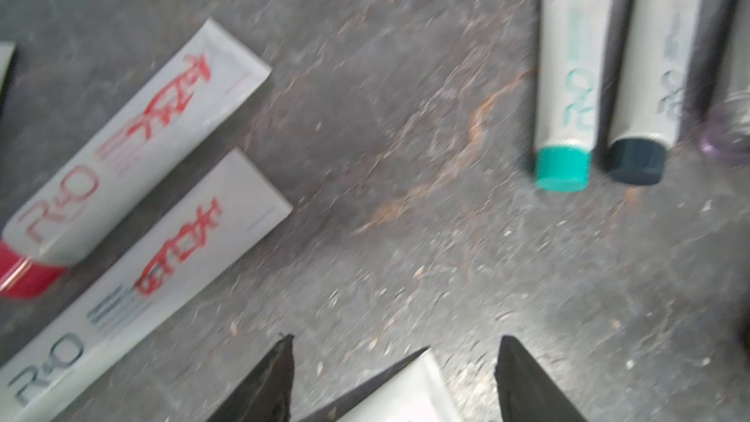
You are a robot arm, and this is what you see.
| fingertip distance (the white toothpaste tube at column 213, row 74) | 17.0 cm |
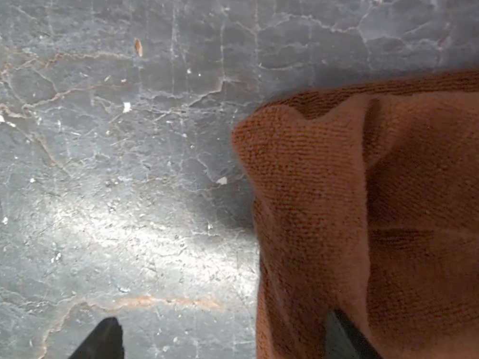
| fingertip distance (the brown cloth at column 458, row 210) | 8.0 cm |
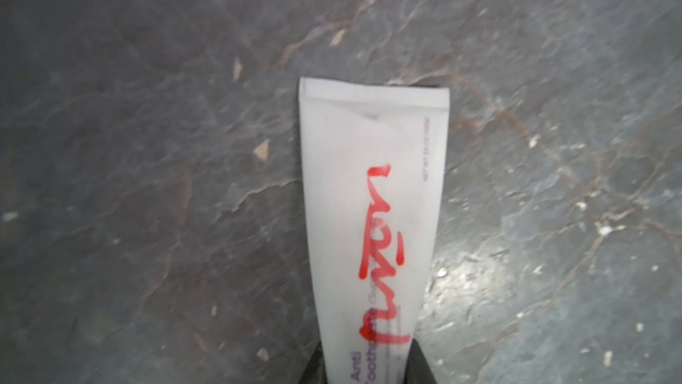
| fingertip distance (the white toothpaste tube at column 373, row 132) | 7.6 cm |
